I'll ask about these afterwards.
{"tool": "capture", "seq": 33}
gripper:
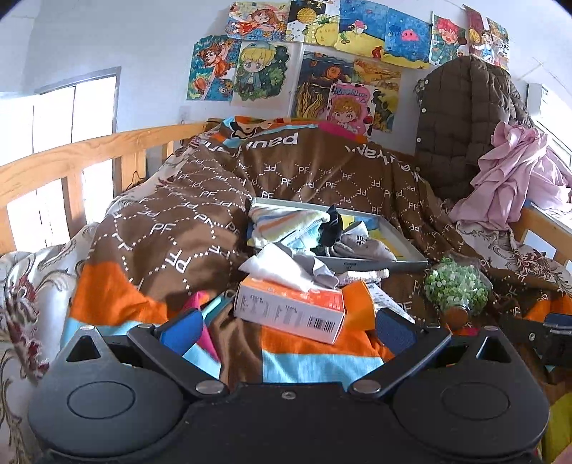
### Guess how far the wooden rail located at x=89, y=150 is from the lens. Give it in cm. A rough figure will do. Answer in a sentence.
Seen from the camera, the wooden rail located at x=89, y=150 lies at a depth of 38 cm.

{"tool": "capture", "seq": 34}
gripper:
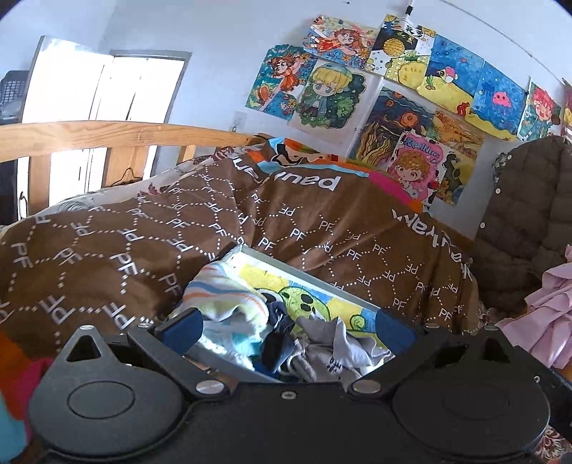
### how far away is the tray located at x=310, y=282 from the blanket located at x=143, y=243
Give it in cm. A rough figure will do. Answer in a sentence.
distance from the blanket located at x=143, y=243 to the tray located at x=310, y=282 is roughly 31 cm

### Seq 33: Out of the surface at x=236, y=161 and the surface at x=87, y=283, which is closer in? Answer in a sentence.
Of the surface at x=236, y=161 and the surface at x=87, y=283, the camera is closer to the surface at x=87, y=283.

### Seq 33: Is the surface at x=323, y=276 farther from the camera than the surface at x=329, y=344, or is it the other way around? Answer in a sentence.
Of the two, the surface at x=323, y=276 and the surface at x=329, y=344, the farther is the surface at x=323, y=276.

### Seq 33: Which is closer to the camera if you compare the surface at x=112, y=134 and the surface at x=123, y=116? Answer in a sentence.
Comparing the surface at x=112, y=134 and the surface at x=123, y=116, the smaller distance from the camera belongs to the surface at x=112, y=134.

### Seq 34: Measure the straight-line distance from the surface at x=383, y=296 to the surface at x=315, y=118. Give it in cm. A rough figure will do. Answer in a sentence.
The direct distance between the surface at x=383, y=296 and the surface at x=315, y=118 works out to 88 cm.

